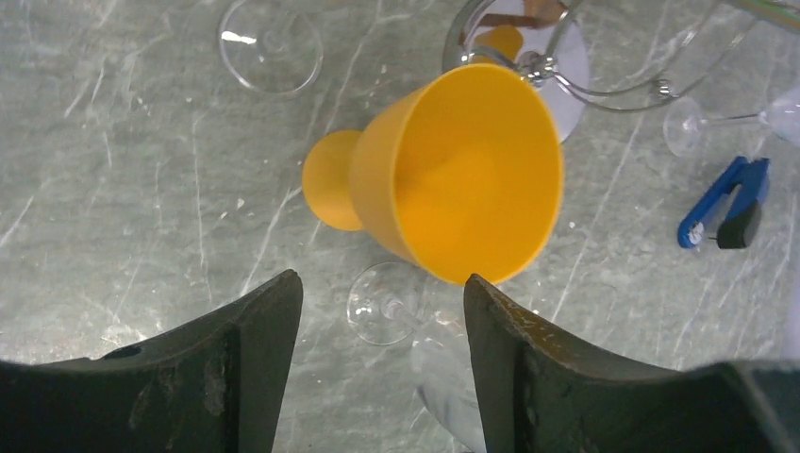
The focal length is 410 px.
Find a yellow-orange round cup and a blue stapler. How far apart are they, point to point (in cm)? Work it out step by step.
Yellow-orange round cup: at (442, 179), depth ~ 21.8 cm
Blue stapler: at (745, 175), depth ~ 48.5 cm
Offset across the image ~ 39.7 cm
Depth offset = 48.5 - 21.8 = 26.7 cm
Distance = sqrt(offset across the image**2 + depth offset**2) = sqrt(39.7**2 + 26.7**2) = 47.8 cm
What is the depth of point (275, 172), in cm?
28.1
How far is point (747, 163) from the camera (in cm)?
50.1
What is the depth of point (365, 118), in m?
0.304
